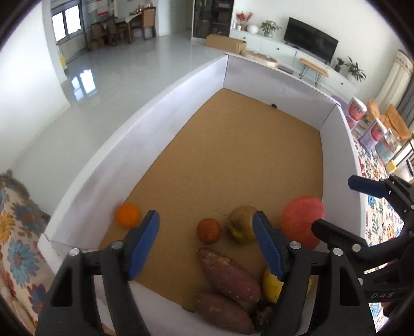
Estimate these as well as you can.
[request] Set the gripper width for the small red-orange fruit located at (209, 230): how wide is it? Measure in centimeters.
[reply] 2.9 centimeters
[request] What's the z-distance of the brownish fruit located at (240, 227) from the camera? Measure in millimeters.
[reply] 158 millimeters
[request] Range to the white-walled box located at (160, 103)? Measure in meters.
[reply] 0.181 meters
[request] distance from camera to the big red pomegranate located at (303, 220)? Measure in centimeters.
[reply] 13.8 centimeters
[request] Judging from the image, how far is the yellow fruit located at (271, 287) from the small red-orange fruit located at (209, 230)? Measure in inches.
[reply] 3.9 inches
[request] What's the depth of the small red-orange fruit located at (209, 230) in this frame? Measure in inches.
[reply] 6.8 inches
